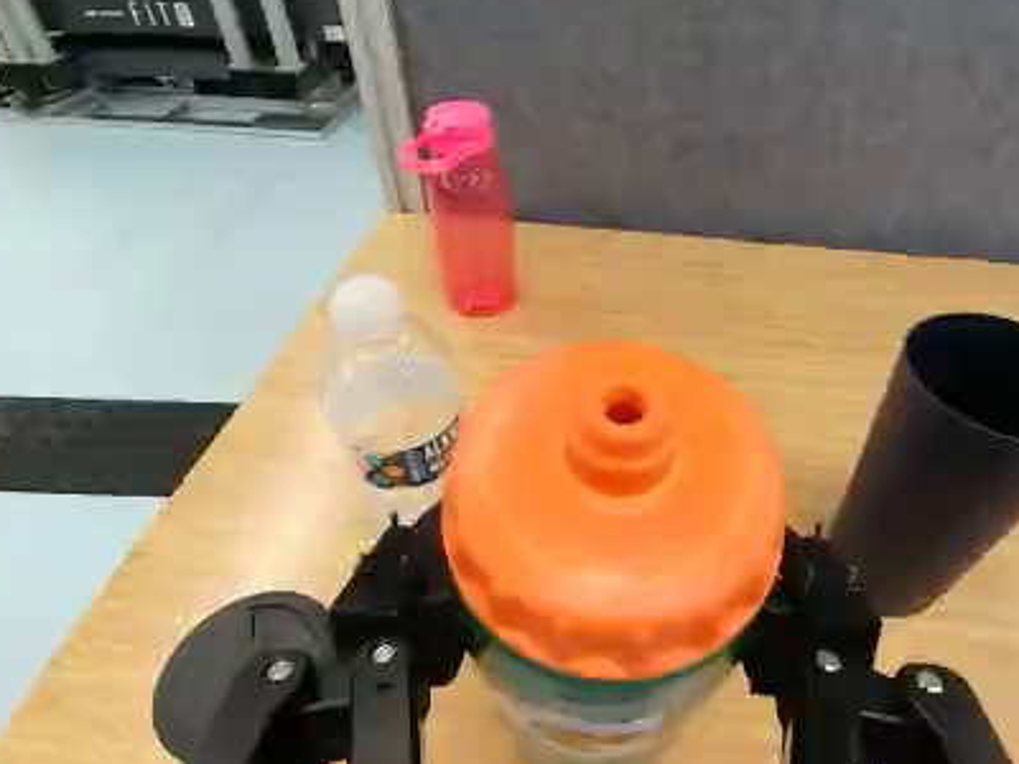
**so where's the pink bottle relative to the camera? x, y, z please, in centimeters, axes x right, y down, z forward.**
(-10.6, -17.4, 44.0)

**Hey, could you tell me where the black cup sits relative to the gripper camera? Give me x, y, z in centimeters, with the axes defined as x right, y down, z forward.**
(20.6, 0.6, 31.6)

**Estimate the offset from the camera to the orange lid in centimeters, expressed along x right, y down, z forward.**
(0.2, 2.2, 10.4)

